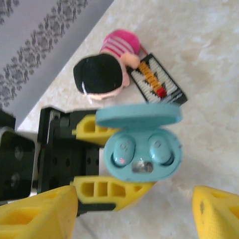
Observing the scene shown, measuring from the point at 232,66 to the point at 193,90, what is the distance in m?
0.081

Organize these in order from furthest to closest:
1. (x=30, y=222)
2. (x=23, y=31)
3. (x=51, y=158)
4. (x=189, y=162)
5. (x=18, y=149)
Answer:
(x=23, y=31)
(x=189, y=162)
(x=51, y=158)
(x=18, y=149)
(x=30, y=222)

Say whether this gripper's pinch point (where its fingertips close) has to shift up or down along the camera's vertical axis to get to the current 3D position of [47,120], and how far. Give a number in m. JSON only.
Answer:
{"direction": "up", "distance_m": 0.035}

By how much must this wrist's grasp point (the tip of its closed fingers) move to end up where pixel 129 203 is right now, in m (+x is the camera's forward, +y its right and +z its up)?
(0.050, 0.000, -0.025)

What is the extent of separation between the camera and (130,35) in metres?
0.430

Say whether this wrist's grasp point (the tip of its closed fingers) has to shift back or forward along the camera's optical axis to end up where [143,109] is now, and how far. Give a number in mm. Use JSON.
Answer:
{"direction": "forward", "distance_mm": 25}

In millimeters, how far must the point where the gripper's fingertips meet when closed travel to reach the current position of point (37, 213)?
43

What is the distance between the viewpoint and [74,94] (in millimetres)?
526

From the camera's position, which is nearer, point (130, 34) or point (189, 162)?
point (189, 162)

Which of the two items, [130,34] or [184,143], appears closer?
[184,143]

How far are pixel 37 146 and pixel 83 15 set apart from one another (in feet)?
1.913

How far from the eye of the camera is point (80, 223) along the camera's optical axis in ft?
1.189

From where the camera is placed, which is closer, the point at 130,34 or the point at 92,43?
the point at 130,34

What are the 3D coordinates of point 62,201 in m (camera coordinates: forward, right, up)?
(0.078, -0.022, -0.032)

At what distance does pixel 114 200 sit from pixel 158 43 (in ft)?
1.313

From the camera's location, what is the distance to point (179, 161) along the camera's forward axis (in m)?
0.137

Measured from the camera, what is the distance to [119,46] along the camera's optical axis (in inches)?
16.49

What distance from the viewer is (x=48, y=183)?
0.531 feet

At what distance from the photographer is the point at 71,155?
18.5 cm

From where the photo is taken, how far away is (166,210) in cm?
29.7

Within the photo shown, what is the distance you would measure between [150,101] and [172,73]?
0.079 meters

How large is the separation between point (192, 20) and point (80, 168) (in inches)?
16.21

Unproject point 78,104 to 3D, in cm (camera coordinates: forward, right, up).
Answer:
(50.2, -10.2, 3.8)

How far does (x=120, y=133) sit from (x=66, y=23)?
577 millimetres

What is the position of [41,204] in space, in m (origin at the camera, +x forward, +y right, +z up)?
(0.073, -0.028, -0.031)

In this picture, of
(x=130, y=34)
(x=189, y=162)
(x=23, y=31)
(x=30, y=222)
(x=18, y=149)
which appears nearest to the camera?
(x=30, y=222)

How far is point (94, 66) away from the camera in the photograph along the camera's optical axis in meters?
0.381
